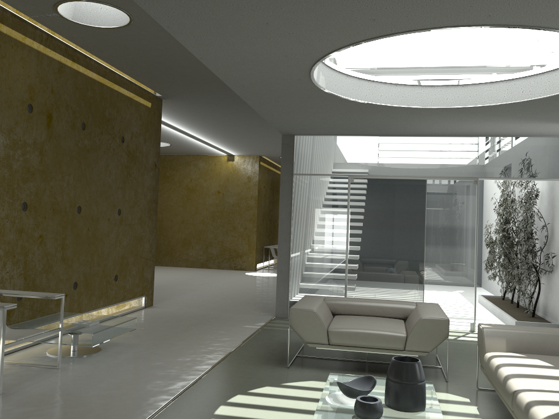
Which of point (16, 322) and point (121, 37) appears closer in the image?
point (16, 322)

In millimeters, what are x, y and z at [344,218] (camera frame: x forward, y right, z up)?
(7901, 935, -129)

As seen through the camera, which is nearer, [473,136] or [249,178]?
[473,136]

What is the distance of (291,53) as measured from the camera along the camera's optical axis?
4214 millimetres

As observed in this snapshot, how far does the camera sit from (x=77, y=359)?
5248 mm

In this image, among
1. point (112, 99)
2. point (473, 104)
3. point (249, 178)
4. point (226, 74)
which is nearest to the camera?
point (226, 74)

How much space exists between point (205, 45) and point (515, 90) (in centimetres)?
327

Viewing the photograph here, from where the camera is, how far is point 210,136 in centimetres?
1233

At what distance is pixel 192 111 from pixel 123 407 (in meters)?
6.49

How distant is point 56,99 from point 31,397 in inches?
128

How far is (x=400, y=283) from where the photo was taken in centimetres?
768

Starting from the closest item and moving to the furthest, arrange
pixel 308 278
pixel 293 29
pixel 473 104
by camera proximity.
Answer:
pixel 293 29 < pixel 473 104 < pixel 308 278

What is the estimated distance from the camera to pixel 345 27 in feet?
11.9

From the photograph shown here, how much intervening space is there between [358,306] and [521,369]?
220 centimetres

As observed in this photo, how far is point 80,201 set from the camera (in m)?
6.50

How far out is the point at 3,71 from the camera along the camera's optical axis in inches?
202

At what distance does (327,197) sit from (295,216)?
55cm

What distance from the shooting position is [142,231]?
8192 mm

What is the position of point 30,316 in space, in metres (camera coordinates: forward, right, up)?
(5.65, -2.57, -1.10)

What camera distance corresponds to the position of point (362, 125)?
281 inches

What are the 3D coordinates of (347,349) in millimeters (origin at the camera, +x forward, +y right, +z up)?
(5112, 637, -1311)

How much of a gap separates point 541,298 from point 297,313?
193 inches

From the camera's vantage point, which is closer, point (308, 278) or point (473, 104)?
point (473, 104)
